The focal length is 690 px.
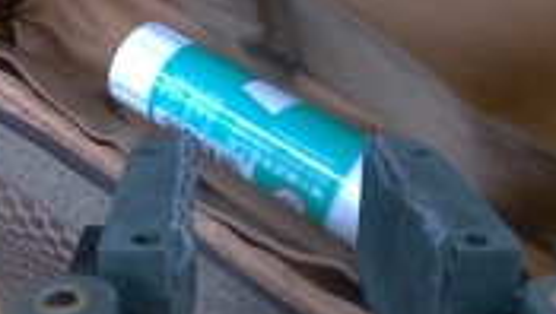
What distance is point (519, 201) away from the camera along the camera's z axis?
0.141m

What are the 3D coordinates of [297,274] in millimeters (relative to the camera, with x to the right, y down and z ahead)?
(3, 23, 135)

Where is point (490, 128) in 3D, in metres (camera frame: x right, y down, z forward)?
(0.039, -0.005, 0.133)

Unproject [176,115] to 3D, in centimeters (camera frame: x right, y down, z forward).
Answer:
(-2.7, -1.1, 17.8)

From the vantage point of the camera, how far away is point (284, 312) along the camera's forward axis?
0.127m

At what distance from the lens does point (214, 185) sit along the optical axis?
178mm

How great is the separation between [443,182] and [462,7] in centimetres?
4.5

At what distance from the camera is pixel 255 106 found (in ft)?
0.558

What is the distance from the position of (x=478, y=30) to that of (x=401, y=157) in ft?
0.127

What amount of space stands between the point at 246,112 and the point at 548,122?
7.1cm

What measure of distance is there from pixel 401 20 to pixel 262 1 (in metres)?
0.036

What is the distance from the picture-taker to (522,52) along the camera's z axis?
11.9cm

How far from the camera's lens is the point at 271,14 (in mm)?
155

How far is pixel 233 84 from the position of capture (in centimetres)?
17.4

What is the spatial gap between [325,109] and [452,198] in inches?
3.46

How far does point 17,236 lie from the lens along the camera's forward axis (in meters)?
0.142

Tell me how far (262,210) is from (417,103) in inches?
1.94

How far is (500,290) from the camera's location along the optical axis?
0.246 ft
